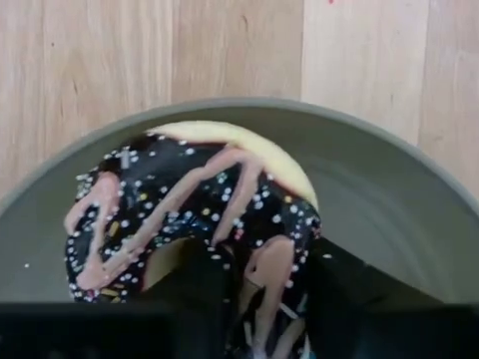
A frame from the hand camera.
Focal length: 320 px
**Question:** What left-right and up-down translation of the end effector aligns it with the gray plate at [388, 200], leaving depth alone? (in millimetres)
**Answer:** Right by 52 millimeters / up by 4 millimeters

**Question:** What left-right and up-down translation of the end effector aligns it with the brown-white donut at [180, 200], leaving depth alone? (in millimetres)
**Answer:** Left by 23 millimeters / up by 21 millimeters

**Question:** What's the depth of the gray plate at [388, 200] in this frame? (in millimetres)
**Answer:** About 127 millimeters

